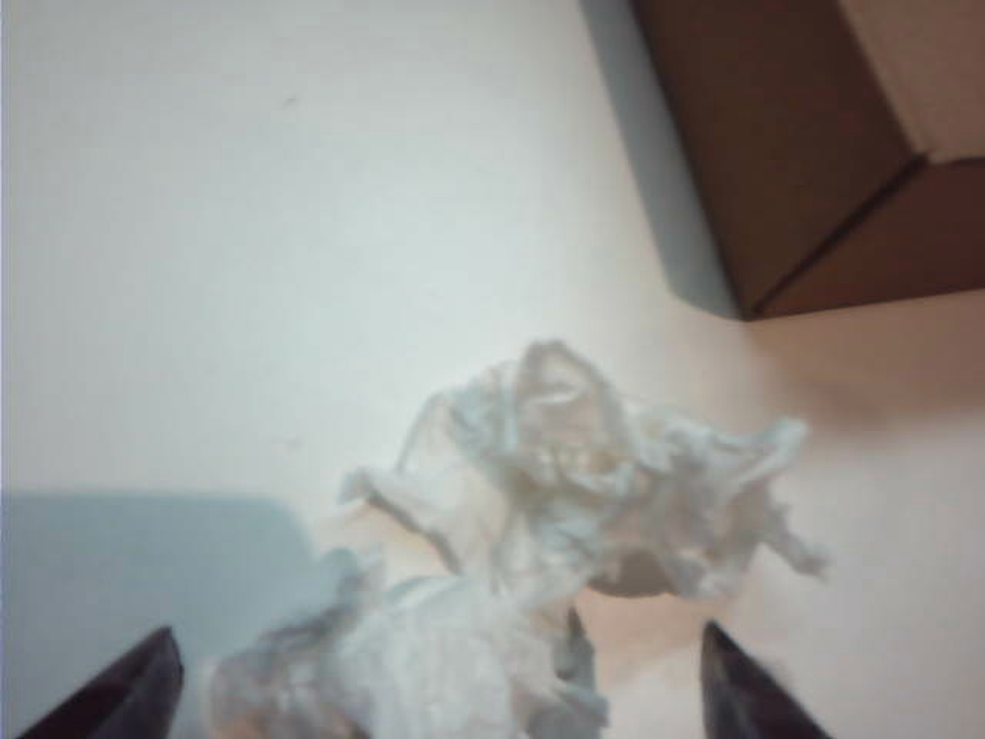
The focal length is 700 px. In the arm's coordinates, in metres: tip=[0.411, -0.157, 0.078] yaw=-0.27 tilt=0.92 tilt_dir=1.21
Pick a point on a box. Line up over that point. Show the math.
Box: pixel (828, 116)
Going straight down, the gripper lands at: (434, 654)
Error right in the picture ≈ 0.066 m
Error up in the picture ≈ 0.093 m
Picture right, in the arm's axes = (cos(yaw), sin(yaw)) = (cos(-0.27), sin(-0.27)) = (0.964, -0.267)
Picture up, in the arm's axes = (-sin(yaw), cos(yaw)) = (0.267, 0.964)
Move = error right × picture right + error up × picture up = 0.066 × (0.964, -0.267) + 0.093 × (0.267, 0.964) = (0.088, 0.072) m
New position = tip + move = (0.411, -0.157) + (0.088, 0.072) = (0.499, -0.085) m
Distance to move = √(0.088² + 0.072²) = 0.114 m
Lined up to begin with (within 0.02 m)? 0.114 ≥ 0.02, so no
